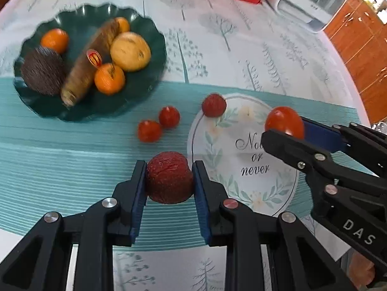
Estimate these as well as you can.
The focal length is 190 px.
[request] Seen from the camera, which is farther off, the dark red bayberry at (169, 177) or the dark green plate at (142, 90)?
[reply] The dark green plate lies farther out.
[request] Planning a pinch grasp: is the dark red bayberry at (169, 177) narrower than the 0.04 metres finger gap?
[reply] Yes
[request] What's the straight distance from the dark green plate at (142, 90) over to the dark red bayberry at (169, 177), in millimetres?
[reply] Best guess: 162 millimetres.
